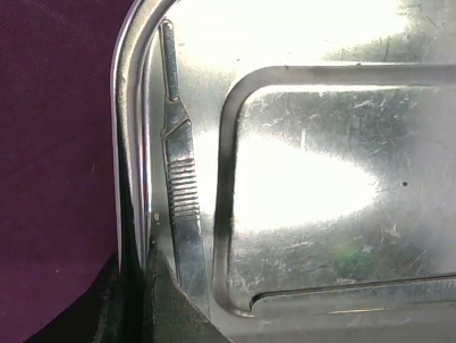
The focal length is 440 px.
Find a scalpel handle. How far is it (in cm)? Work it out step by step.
Pixel: (185, 202)
Edge pixels: (165, 25), (192, 297)
Size in the image = sqrt((192 - 165)^2 + (297 - 25)^2) = 273 px
Real size: about 9.6 cm
Depth = focal length * real size / size in the image = 440 * 9.6 / 273 = 15.5 cm
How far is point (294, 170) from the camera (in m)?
0.152
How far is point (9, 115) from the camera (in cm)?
13.4
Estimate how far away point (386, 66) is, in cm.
14.2
